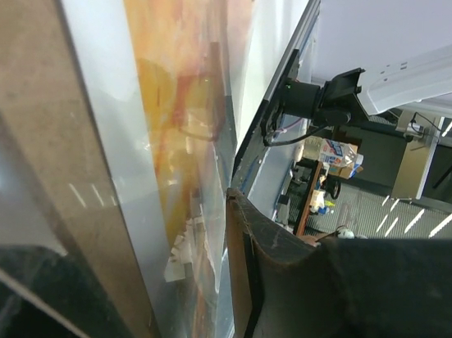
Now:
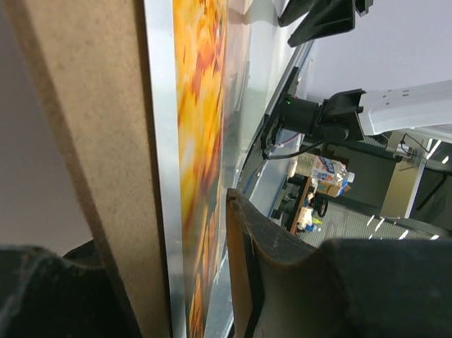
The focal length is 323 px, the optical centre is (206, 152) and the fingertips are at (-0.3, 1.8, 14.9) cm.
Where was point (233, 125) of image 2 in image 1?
[227, 110]
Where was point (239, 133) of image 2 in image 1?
[236, 120]
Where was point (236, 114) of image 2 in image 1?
[230, 99]
